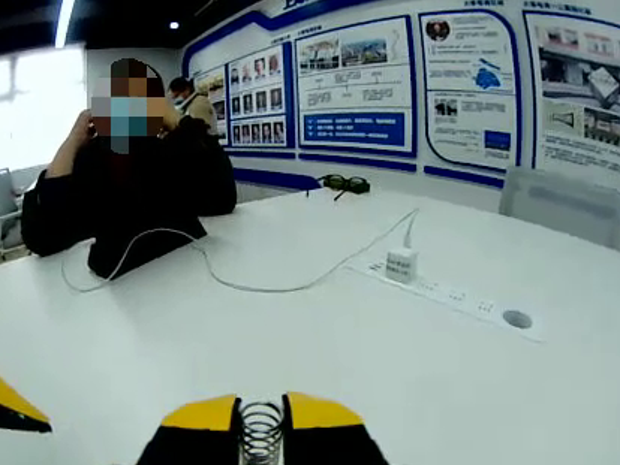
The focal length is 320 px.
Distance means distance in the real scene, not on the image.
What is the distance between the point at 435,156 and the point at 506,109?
630 mm

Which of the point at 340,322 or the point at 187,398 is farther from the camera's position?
the point at 340,322

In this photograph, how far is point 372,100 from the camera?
7.348ft

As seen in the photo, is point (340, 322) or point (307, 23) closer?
point (340, 322)

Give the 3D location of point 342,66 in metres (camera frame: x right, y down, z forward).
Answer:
(0.303, -1.355, 2.322)

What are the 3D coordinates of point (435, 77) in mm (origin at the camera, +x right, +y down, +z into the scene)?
(880, -1049, 1839)

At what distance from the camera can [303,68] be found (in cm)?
259.1

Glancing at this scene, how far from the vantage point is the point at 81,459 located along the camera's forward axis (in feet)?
0.404

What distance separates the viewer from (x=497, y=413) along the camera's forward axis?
18.3 centimetres

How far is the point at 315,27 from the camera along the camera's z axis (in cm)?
237.3

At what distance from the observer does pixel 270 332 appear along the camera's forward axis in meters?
0.293

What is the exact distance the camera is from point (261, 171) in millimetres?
3394

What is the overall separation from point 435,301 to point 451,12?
2.148 meters

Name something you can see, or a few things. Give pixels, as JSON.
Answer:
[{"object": "coiled steel spring", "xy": [258, 453]}]

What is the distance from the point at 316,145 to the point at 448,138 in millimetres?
1219

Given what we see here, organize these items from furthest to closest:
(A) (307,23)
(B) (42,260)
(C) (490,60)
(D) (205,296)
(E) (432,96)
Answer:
(A) (307,23)
(E) (432,96)
(C) (490,60)
(B) (42,260)
(D) (205,296)

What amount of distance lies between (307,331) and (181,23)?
4.774m

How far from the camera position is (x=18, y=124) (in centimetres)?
262.8
